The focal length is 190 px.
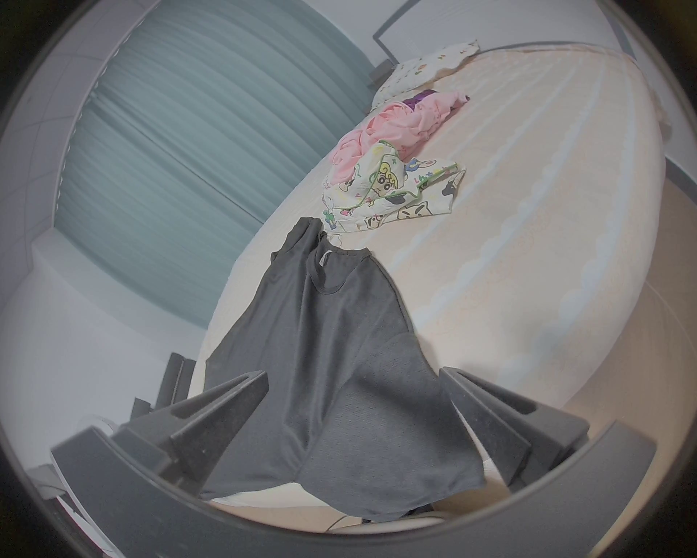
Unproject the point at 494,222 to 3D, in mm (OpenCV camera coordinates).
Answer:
(134, -52, 140)

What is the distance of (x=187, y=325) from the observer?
6.153ft

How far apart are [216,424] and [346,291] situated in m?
0.19

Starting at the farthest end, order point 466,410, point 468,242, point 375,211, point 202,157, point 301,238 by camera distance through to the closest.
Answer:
point 202,157 > point 301,238 > point 375,211 > point 468,242 > point 466,410

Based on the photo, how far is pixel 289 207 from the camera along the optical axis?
2.870ft

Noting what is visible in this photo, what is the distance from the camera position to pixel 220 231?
1.51m

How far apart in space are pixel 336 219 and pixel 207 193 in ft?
5.45

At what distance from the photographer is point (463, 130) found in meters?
0.24

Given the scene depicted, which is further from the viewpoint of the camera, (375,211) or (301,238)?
(301,238)

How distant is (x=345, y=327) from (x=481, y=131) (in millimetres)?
355

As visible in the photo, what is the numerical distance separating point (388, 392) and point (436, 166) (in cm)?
25.5

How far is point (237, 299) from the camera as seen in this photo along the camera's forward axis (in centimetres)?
63.4

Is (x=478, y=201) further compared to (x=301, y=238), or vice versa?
(x=301, y=238)

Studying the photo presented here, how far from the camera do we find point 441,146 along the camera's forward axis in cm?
26.0

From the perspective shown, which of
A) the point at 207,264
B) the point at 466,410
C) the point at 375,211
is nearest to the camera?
the point at 466,410

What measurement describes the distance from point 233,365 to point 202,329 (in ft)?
7.83

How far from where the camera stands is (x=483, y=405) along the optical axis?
52mm

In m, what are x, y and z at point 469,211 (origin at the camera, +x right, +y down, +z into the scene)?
(0.125, -0.070, 0.166)

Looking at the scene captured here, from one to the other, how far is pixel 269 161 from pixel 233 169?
1.001 feet

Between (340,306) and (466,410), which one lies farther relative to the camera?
(340,306)

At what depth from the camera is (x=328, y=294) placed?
0.25m

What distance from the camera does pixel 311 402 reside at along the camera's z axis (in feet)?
0.55

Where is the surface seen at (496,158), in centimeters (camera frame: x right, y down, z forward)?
(18.3, -14.9, 16.8)
